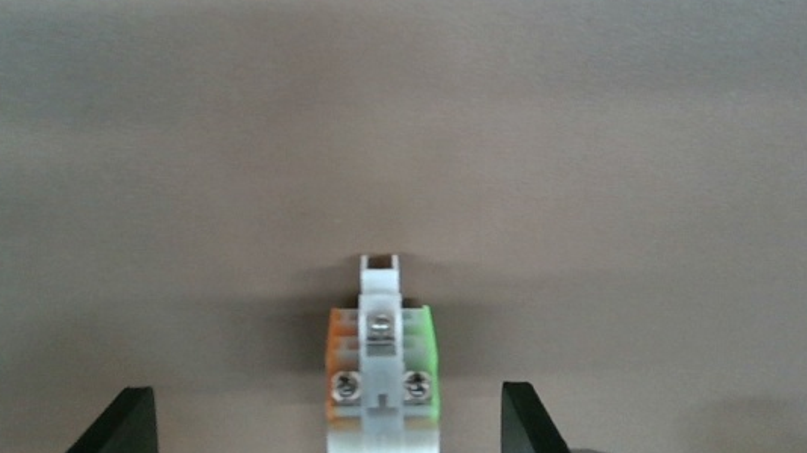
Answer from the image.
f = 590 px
[request] Tell me how far into the scene the red button located at (x=381, y=403) sits, measured from the camera.
[reply] Roughly 15.0cm from the viewpoint.
[request] Is the red button located at (x=381, y=403) located on the left relative to the gripper in this image? (yes/no)
[reply] No.
